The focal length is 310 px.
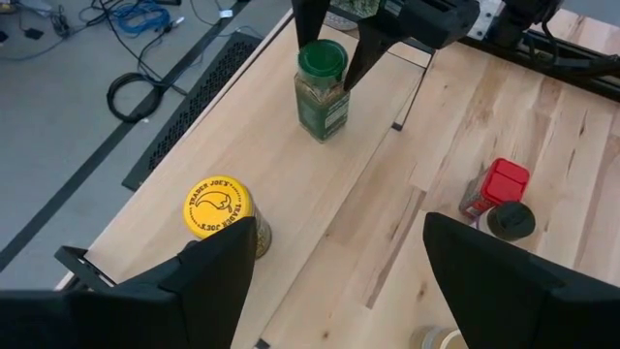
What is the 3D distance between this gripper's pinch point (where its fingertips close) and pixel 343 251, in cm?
36.1

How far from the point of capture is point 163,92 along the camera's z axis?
160.9 centimetres

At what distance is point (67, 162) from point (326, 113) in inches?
65.22

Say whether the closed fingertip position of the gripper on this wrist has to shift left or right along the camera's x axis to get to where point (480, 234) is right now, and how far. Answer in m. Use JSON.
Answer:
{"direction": "right", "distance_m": 0.036}

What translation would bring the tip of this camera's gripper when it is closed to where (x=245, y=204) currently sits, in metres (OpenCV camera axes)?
(-0.057, 0.000, 0.113)

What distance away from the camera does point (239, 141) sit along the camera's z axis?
1.200 ft

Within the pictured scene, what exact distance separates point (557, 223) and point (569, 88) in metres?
0.266

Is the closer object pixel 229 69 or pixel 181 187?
pixel 181 187

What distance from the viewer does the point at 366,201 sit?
1.599 ft

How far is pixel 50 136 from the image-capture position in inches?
60.33

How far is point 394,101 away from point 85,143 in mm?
1652

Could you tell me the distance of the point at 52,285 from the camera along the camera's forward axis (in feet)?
4.154

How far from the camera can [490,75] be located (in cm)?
57.5

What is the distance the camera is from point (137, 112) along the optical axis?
1560 mm

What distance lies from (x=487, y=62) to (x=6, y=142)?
6.743 ft

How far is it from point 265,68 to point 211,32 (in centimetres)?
160.2

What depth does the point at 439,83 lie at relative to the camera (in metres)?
0.570

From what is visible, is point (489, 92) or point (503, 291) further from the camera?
point (489, 92)

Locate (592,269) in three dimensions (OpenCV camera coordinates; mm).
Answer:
(396, 131, 439)

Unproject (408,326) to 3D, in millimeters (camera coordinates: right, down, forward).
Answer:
(129, 199, 417)

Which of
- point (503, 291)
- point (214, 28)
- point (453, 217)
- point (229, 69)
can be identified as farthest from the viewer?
point (214, 28)

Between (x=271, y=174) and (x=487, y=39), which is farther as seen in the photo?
(x=487, y=39)

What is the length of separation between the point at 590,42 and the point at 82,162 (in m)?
1.855

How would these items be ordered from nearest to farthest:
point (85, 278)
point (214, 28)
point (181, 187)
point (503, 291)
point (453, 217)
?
point (503, 291)
point (85, 278)
point (181, 187)
point (453, 217)
point (214, 28)

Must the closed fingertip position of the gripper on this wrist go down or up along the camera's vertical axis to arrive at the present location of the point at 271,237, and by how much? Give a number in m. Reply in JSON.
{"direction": "down", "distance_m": 0.042}

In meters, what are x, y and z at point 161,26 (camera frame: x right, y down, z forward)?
(-0.868, -0.867, 1.788)

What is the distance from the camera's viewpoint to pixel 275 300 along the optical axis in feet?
0.975
